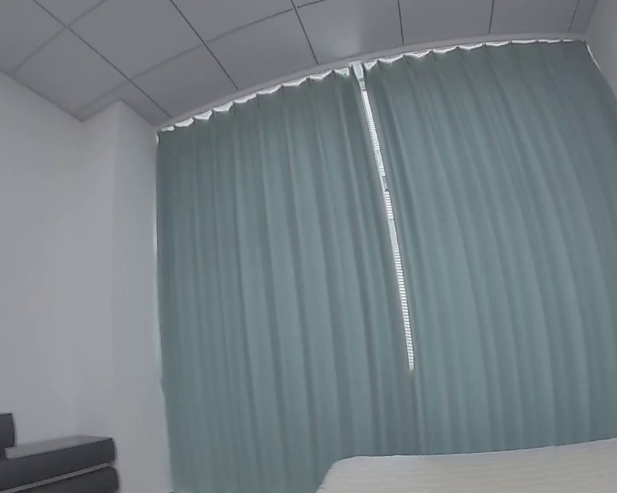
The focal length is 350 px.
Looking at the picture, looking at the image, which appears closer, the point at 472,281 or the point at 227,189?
the point at 472,281

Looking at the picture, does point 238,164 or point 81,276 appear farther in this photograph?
point 238,164

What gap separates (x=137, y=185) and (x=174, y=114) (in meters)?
0.71

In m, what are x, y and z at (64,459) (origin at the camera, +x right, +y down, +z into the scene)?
(-1.258, 1.013, 1.327)

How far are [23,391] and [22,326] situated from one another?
1.255 feet

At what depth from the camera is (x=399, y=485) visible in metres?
1.02

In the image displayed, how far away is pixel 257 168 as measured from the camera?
2510mm

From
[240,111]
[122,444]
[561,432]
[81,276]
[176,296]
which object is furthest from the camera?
[240,111]

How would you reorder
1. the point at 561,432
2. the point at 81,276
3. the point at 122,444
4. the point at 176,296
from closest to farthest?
the point at 561,432, the point at 122,444, the point at 81,276, the point at 176,296

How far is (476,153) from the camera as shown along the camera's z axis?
2.13 metres

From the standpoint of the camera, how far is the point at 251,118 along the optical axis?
267.0 centimetres

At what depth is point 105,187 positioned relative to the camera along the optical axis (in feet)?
7.41

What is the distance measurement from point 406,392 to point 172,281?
1.72 meters

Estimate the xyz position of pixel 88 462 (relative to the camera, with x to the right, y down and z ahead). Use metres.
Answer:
(-1.207, 1.108, 1.459)

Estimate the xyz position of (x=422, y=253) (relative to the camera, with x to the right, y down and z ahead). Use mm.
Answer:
(642, 20, 2023)

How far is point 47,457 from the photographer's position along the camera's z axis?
1248 millimetres

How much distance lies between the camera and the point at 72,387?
6.058 feet

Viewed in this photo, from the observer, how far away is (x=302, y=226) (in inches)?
89.74

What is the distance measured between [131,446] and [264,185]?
1893 mm

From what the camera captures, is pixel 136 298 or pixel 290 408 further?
pixel 136 298

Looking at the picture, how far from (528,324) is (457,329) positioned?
393 millimetres

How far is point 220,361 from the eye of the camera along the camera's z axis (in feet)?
7.01

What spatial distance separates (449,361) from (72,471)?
2.13m
